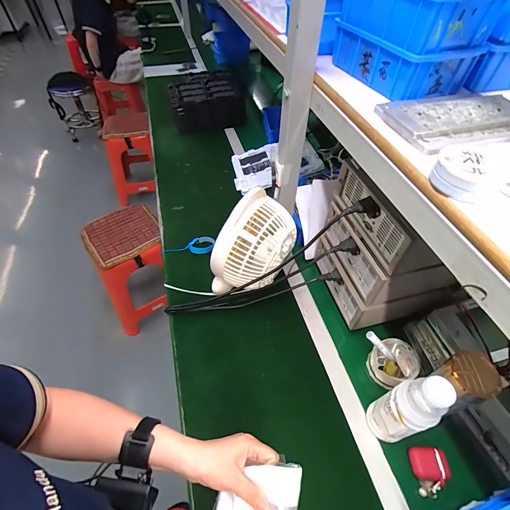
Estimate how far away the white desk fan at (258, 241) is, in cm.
65.2
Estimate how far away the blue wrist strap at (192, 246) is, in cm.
80.9
